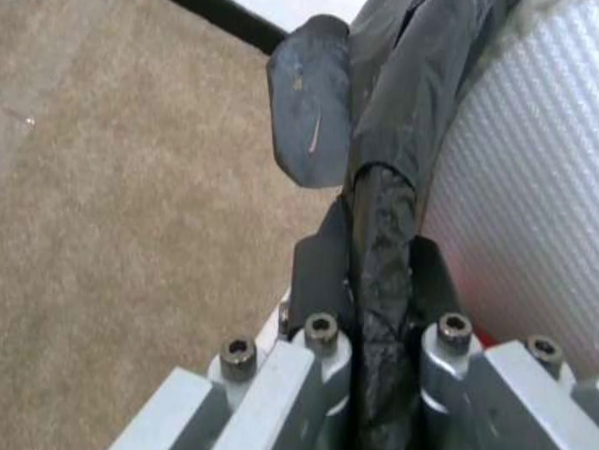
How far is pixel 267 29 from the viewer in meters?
0.811

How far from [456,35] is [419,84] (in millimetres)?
21

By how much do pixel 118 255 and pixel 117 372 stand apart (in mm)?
116

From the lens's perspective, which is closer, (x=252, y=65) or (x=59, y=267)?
(x=59, y=267)

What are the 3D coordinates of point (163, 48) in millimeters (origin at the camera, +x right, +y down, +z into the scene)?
(-232, -227, 728)

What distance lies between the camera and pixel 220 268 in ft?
1.965

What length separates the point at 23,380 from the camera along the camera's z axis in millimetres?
454

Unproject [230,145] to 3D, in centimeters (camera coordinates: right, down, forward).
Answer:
(-11.3, -9.9, 70.0)

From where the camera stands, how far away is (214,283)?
0.585 m

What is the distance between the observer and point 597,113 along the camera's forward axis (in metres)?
0.139

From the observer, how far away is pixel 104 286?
0.525 metres

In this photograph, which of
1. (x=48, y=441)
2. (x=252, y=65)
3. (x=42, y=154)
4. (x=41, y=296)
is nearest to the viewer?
(x=48, y=441)

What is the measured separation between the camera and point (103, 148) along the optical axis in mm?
602

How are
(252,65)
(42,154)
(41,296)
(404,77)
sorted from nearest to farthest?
(404,77) < (41,296) < (42,154) < (252,65)

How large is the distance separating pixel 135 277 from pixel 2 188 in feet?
0.572

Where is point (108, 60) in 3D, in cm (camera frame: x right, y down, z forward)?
(-29.8, -19.3, 66.8)

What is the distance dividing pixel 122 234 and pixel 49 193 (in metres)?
0.095

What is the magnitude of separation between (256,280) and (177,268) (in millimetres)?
112

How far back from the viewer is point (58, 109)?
597 mm

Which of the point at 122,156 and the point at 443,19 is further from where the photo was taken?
the point at 122,156

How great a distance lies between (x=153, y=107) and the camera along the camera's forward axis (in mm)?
667

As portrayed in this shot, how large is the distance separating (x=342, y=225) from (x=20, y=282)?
1.623 ft

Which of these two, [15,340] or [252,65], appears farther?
[252,65]
